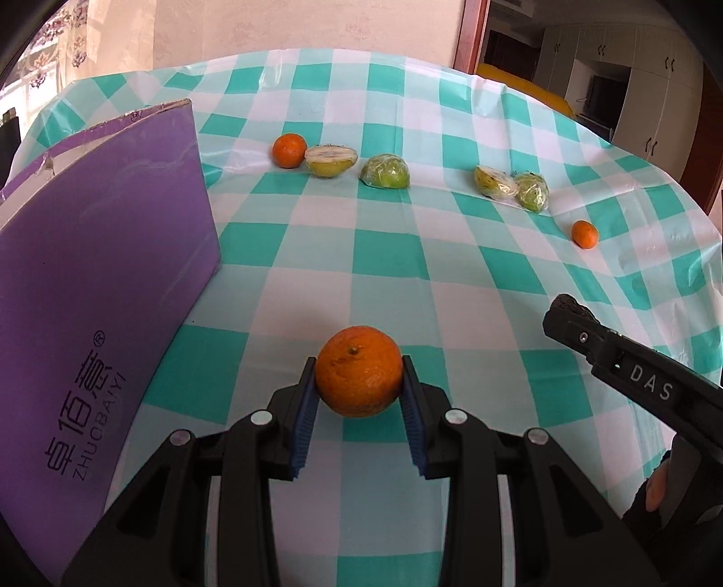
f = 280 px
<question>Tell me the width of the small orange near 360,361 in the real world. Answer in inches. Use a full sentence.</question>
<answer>Measured across, the small orange near 360,361 comes to 1.3 in.</answer>
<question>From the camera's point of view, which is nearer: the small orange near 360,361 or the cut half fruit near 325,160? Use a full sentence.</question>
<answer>Weighing the small orange near 360,361 against the cut half fruit near 325,160 for camera distance, the nearer is the small orange.</answer>
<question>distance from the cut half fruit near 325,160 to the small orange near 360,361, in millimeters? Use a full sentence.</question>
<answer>The distance separating the cut half fruit near 325,160 and the small orange near 360,361 is roughly 245 mm.</answer>
